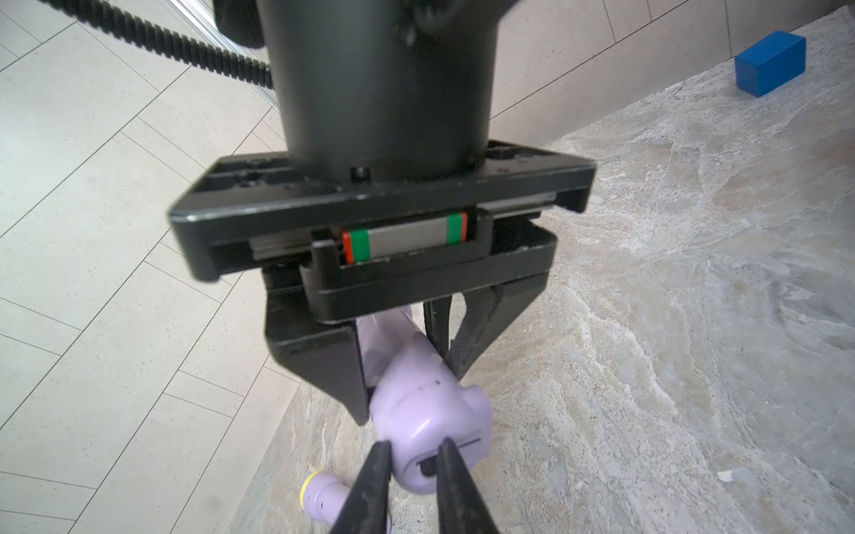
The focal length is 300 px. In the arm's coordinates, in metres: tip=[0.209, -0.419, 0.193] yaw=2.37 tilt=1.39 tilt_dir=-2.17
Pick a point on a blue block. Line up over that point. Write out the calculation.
Blue block: pixel (771, 63)
Where the gripper would land: (418, 450)
Gap right in the image ≈ 0.262 m
Gap up in the image ≈ 0.261 m
Image right, in the arm's axes = (cos(yaw), sin(yaw)) = (cos(2.37), sin(2.37)) = (-0.717, 0.697)
Image up, in the arm's axes = (-sin(yaw), cos(yaw)) = (-0.697, -0.717)
Move = gap right × image right + gap up × image up = 0.262 × (-0.717, 0.697) + 0.261 × (-0.697, -0.717) = (-0.370, -0.005) m
Target = tip + move = (0.209, -0.419) + (-0.370, -0.005) = (-0.161, -0.424) m
Length of the move = √((-0.370)² + (-0.005)²) = 0.370 m
Lined up already (within 0.02 m)? 0.370 ≥ 0.02, so no
